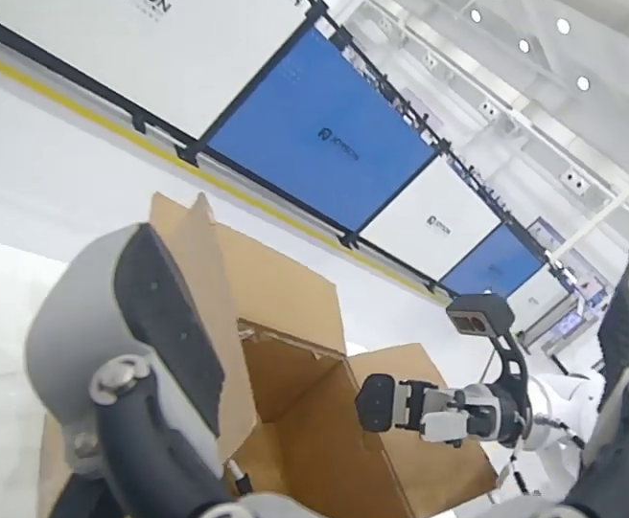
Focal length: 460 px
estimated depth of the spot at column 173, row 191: 2.4 metres
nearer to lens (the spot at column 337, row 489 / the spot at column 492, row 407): the spot at column 492, row 407
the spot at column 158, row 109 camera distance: 2.5 metres
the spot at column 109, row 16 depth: 2.2 metres
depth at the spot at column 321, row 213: 3.5 metres
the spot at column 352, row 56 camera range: 2.8 metres
